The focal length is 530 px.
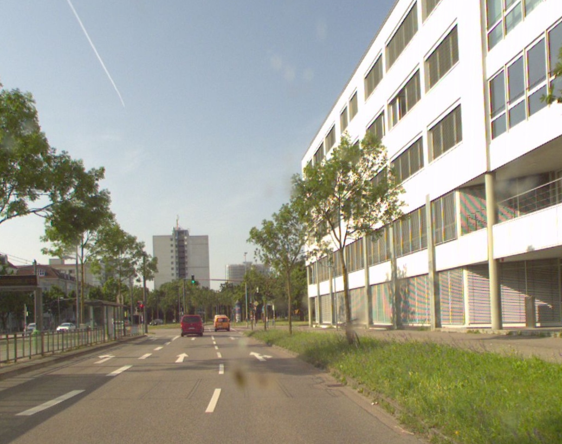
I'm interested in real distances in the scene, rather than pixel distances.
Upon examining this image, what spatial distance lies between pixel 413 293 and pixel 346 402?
78.7ft

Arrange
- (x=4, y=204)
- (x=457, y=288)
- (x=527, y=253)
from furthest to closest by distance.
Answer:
(x=457, y=288) > (x=527, y=253) > (x=4, y=204)

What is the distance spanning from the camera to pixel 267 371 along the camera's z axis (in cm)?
1462

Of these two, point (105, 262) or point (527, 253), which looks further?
point (105, 262)

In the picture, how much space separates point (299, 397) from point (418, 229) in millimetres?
21714

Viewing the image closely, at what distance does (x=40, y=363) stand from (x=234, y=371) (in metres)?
6.87

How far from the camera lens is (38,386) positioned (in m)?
11.4

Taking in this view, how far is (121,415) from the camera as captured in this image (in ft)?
26.3

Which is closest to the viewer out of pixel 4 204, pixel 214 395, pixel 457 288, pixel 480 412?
pixel 480 412

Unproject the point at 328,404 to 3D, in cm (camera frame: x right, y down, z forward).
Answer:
(84, 318, 897)

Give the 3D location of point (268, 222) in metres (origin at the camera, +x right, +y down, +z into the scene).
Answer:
(-0.83, 0.13, 32.37)

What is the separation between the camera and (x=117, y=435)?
6.51 m

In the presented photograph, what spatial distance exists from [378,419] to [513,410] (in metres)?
1.91

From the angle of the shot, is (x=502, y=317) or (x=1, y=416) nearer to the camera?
(x=1, y=416)

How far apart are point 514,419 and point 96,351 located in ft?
73.6

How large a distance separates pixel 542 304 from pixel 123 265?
3198 cm

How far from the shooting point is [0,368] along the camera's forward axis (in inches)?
570

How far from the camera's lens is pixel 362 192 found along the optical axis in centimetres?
1870

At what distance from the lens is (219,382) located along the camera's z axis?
1208 centimetres

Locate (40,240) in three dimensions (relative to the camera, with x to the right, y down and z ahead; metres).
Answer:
(-12.64, 0.95, 27.12)

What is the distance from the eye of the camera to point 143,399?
960 centimetres

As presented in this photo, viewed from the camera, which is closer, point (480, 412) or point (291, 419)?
point (480, 412)

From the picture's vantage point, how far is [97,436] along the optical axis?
647 centimetres
